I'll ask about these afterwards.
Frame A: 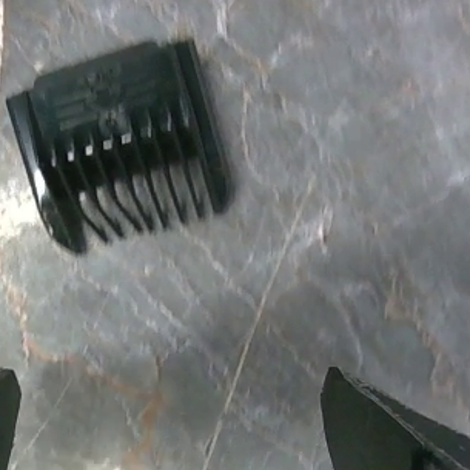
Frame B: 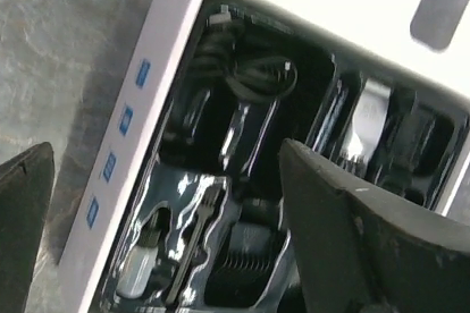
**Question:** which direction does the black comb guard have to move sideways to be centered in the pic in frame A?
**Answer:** right

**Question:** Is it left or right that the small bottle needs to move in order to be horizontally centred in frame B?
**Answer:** right

